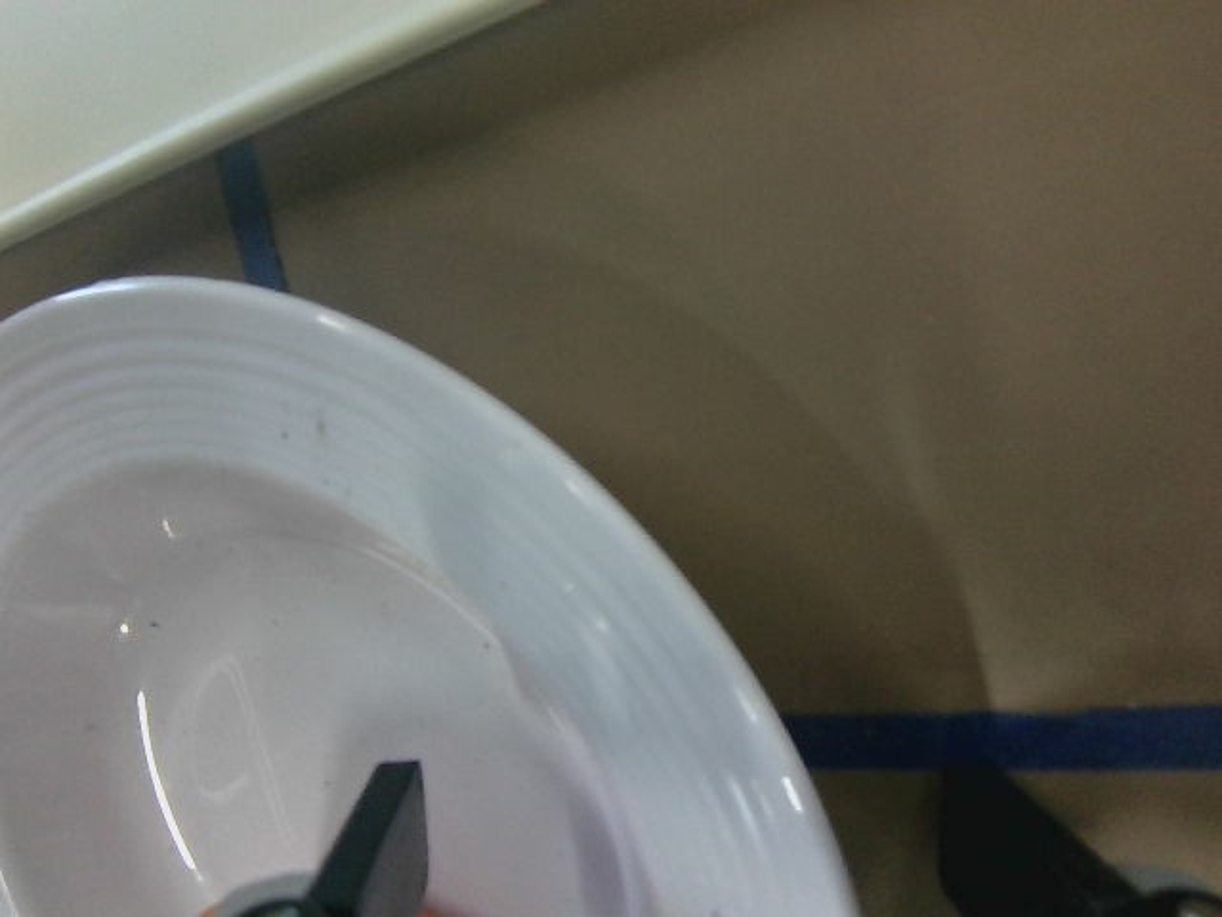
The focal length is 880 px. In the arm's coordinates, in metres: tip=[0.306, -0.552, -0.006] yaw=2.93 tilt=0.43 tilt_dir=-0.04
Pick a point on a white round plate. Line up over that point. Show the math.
White round plate: at (573, 574)
Where the gripper would land: (682, 784)
Error right in the image ≈ -0.001 m
Error up in the image ≈ 0.051 m
Image right, in the arm's axes = (cos(yaw), sin(yaw)) = (cos(2.93), sin(2.93)) = (-0.978, 0.210)
Image up, in the arm's axes = (-sin(yaw), cos(yaw)) = (-0.210, -0.978)
Move = error right × image right + error up × image up = -0.001 × (-0.978, 0.210) + 0.051 × (-0.210, -0.978) = (-0.010, -0.050) m
New position = tip + move = (0.306, -0.552) + (-0.010, -0.050) = (0.296, -0.602) m
Length of the move = √((-0.010)² + (-0.050)²) = 0.051 m
Already lined up (within 0.02 m)? 0.051 ≥ 0.02, so no
